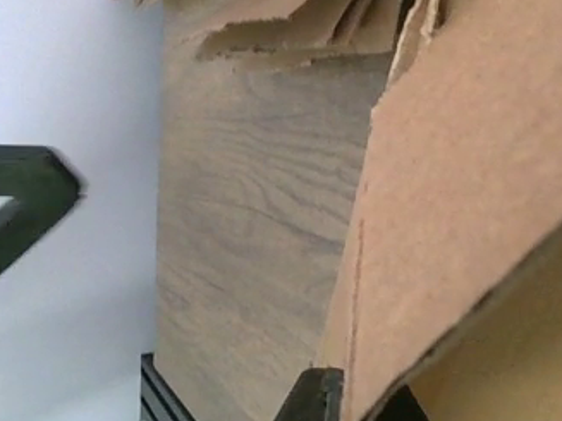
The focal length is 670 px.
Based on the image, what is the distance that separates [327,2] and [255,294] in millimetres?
222

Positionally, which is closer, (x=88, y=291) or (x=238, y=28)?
(x=238, y=28)

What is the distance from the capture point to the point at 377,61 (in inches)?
11.77

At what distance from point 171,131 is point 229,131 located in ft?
0.495

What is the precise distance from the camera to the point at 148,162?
71.6cm

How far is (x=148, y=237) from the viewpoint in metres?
0.727

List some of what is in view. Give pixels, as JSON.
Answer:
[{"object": "raised panel", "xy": [531, 131]}]

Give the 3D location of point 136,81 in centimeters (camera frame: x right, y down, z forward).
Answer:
(-14.8, -13.4, 70.1)

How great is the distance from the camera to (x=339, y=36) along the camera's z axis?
0.870 ft

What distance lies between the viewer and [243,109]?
451mm

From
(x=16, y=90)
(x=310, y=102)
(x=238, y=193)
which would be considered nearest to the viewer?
(x=310, y=102)

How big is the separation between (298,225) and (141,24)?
40.6 centimetres

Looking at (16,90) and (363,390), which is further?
(16,90)

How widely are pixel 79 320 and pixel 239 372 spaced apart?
0.299 metres

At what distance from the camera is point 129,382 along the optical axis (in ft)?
2.428

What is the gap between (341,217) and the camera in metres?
0.333

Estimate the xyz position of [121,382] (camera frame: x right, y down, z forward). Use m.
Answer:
(-0.167, 0.180, 0.736)

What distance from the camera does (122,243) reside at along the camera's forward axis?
28.21 inches
